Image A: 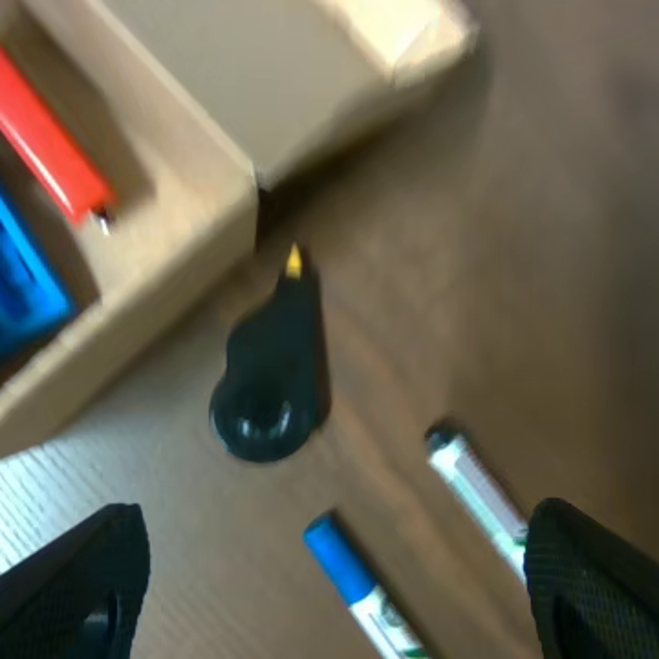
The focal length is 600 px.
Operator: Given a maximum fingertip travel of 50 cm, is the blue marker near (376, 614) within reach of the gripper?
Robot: yes
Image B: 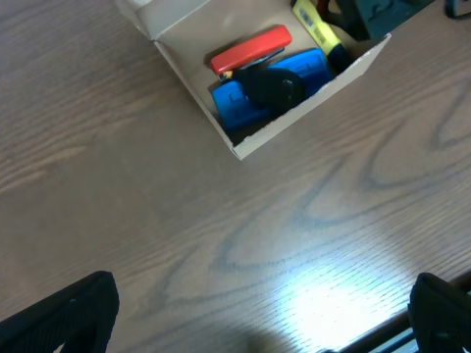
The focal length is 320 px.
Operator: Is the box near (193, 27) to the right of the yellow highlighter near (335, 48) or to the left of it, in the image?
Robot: left
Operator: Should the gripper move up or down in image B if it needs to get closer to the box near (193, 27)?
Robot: up
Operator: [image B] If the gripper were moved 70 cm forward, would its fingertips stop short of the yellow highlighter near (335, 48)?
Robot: no
